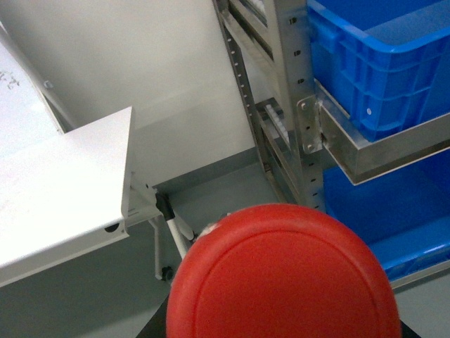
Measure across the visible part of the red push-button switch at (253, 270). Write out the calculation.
True size ~ 5.3 cm
Endpoints: (178, 270), (383, 270)
Size in pixels = 383 - 178 = 205 px
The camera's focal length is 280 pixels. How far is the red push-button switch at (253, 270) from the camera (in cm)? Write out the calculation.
Depth = focal length * true size / size in pixels = 280 * 5.3 / 205 = 7.2 cm
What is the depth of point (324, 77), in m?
0.53
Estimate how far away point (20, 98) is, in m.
0.88
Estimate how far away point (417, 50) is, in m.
0.33
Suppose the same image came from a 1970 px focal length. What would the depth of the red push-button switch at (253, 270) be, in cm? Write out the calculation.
Depth = focal length * true size / size in pixels = 1970 * 5.3 / 205 = 50.9 cm
